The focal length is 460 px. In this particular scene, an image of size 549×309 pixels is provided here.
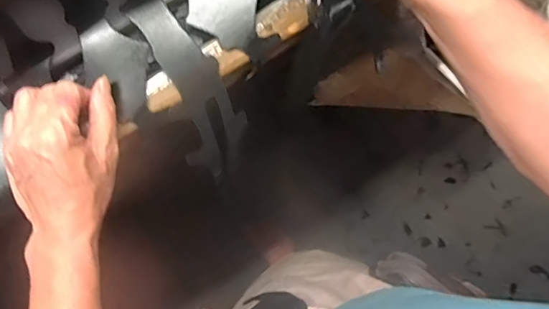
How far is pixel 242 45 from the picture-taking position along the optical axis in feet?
1.37

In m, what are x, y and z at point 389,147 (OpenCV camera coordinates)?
(0.305, -0.026, 1.405)

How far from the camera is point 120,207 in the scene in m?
1.26

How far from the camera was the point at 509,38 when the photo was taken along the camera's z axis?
1.100 ft

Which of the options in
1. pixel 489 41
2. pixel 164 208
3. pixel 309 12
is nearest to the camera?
pixel 489 41

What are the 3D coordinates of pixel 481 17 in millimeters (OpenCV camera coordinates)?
(131, -91, 332)

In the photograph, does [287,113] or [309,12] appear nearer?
[309,12]

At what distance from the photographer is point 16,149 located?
0.32 meters

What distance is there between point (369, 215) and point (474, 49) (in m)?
1.08

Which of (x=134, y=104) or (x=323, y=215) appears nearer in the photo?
(x=134, y=104)

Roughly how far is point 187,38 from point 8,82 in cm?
16.2

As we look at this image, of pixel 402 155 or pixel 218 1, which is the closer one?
pixel 218 1

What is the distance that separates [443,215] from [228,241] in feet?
1.93

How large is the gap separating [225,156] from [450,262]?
1.13m

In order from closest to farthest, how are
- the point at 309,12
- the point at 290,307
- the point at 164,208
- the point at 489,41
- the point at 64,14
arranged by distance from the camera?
the point at 489,41, the point at 64,14, the point at 309,12, the point at 290,307, the point at 164,208

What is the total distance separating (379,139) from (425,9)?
42.39 inches

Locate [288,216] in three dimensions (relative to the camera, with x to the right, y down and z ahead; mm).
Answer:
(26, 170, 1360)

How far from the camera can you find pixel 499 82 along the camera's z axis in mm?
352

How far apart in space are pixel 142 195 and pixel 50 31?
37.59 inches

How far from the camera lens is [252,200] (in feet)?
4.39

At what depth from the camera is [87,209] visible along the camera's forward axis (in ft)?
1.10

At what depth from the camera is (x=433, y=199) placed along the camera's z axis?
1.41 meters

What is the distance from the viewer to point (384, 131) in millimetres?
1397
